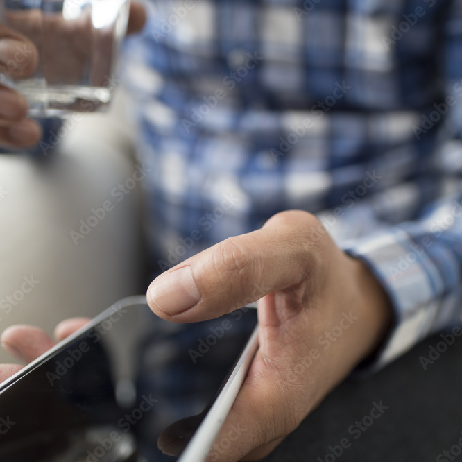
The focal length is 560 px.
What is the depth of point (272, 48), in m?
0.487
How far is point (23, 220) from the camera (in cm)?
39.4
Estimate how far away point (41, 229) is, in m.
0.398
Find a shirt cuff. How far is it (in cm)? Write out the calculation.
Pixel: (399, 289)
Endpoints: (391, 228), (408, 349)
Apparent span = √((408 - 391)² + (349 - 228)²) = 122 px
Actual span ≈ 8.0 cm
Distance = focal length · actual span / apparent span = 560 · 8.0 / 122 = 36.7 cm
